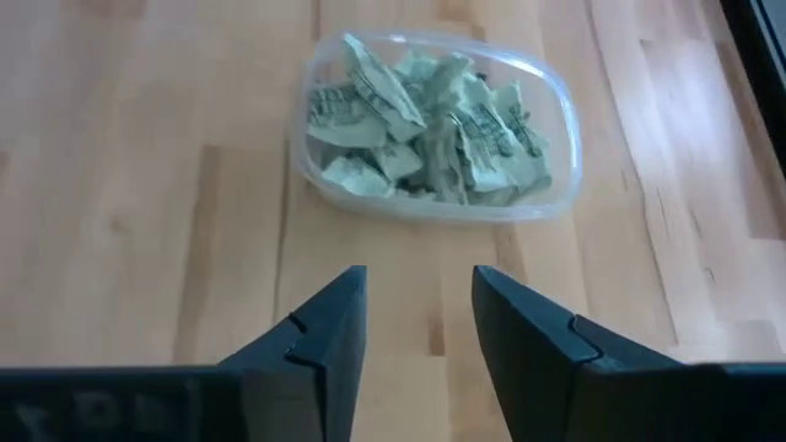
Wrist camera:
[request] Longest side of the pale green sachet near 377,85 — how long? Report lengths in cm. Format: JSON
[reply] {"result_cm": 5.6}
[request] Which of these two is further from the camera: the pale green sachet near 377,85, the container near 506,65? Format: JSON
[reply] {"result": "container"}
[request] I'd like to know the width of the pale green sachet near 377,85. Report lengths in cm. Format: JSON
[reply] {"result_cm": 1.9}
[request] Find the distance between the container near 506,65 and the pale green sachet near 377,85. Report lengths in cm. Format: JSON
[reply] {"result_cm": 8.1}
